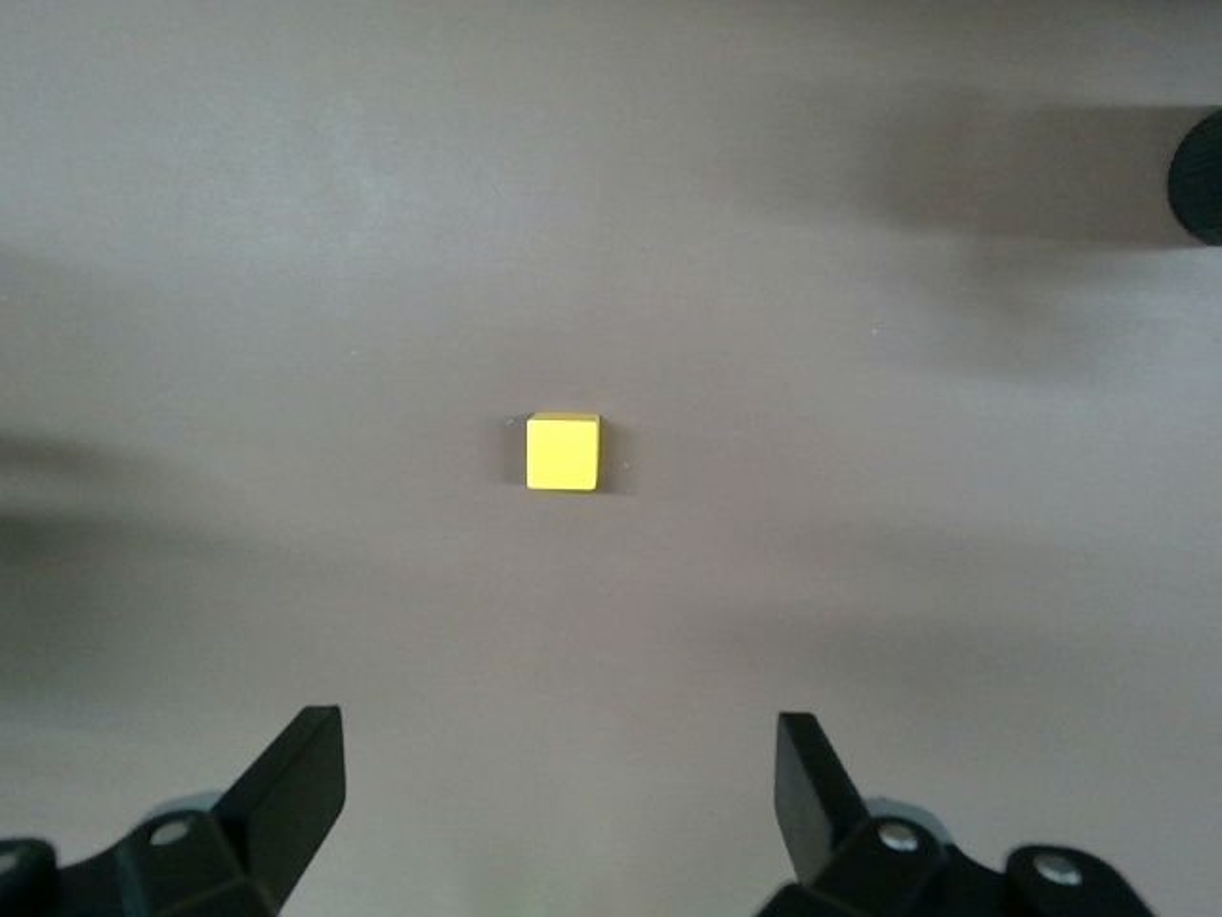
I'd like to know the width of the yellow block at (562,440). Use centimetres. 5.0 centimetres
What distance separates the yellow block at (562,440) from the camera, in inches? 20.6 inches
